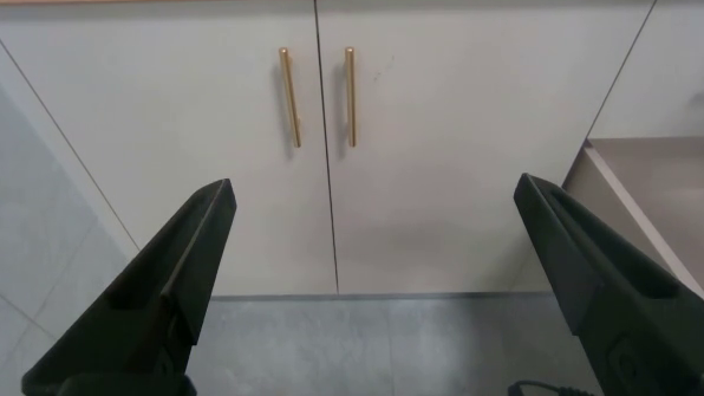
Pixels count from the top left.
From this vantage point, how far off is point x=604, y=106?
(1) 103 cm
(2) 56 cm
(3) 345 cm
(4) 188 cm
(2)
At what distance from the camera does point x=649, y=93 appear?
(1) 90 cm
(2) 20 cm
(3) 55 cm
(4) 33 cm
(3)
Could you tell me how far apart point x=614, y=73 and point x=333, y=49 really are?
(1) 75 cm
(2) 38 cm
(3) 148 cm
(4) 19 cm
(2)
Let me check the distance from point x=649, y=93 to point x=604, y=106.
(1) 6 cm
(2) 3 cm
(1)
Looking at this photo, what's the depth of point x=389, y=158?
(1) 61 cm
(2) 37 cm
(1)
